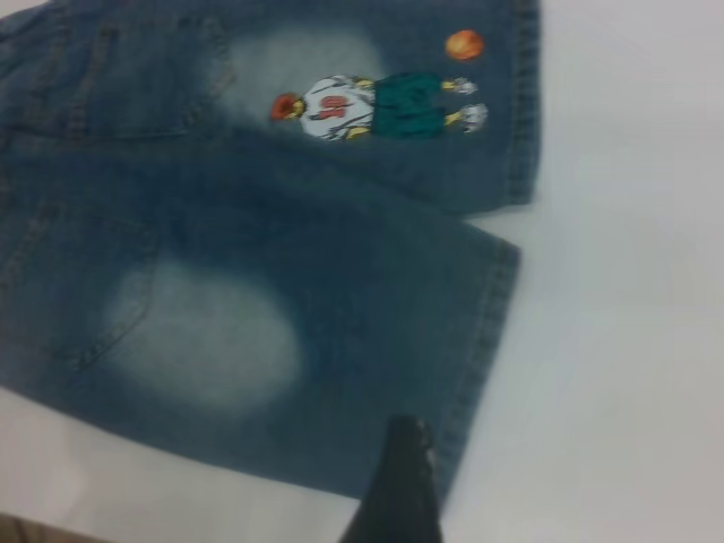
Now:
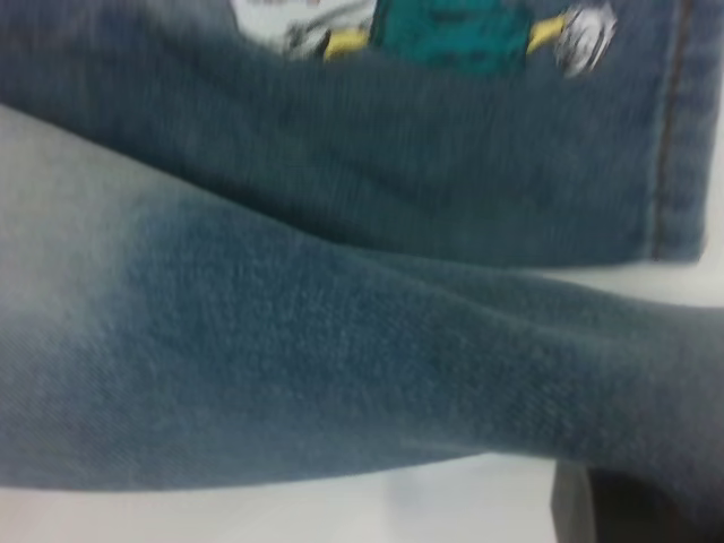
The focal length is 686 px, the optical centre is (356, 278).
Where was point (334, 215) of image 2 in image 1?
[375, 196]
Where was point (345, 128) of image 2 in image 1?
[377, 157]
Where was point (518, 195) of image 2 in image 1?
[471, 173]
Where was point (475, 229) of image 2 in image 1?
[451, 193]
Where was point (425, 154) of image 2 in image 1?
[421, 162]
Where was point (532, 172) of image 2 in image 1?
[477, 161]
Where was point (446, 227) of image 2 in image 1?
[435, 194]
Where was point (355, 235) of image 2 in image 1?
[387, 204]
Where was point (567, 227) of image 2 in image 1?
[499, 185]
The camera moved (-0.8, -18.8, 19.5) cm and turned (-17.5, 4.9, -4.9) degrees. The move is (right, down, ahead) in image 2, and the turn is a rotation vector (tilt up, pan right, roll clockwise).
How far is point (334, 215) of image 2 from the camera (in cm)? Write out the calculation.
Match in image 1: (375, 196)
Lens distortion: small
Corrected for the turn = (375, 196) rotated by (17.5, -4.9, 4.9) degrees = (332, -32)
Disparity in y = -32 − 215 = -247 px
Pixels from centre = -32 − 278 = -310 px
Depth = (focal length × move down − pixels from centre × move ahead) / disparity = (686 × (-18.8) − (-310) × 19.5) / (-247) = (-12896.8 − (-6045)) / (-247) = -6851.8 / (-247) = 27.7 cm
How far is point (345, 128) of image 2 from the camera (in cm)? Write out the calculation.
Match in image 1: (377, 157)
Lens distortion: small
Corrected for the turn = (377, 157) rotated by (17.5, -4.9, 4.9) degrees = (338, -79)
Disparity in y = -79 − 128 = -207 px
Pixels from centre = -79 − 278 = -357 px
Depth = (focal length × move down − pixels from centre × move ahead) / disparity = (686 × (-18.8) − (-357) × 19.5) / (-207) = (-12896.8 − (-6961.5)) / (-207) = -5935.3 / (-207) = 28.7 cm
